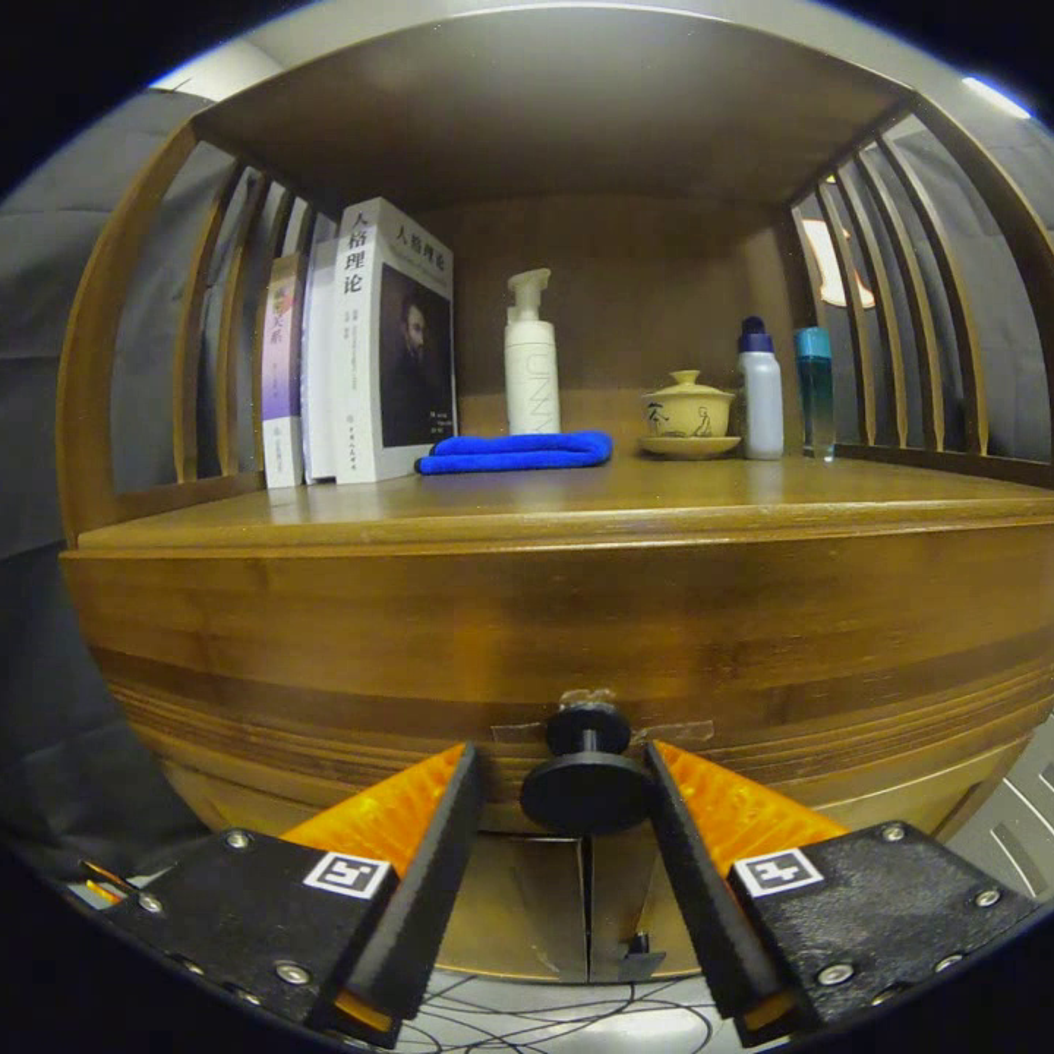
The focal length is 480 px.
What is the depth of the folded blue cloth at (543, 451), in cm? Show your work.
Real size ~ 13.7 cm
Edge pixels: (426, 457), (613, 448)
Size in the image = sqrt((613 - 426)**2 + (457 - 448)**2) = 187 px
Distance from the camera = focal length * real size / size in the image = 480 * 13.7 / 187 = 35.2 cm
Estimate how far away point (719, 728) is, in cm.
13.9
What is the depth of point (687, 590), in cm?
13.2
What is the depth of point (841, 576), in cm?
13.0
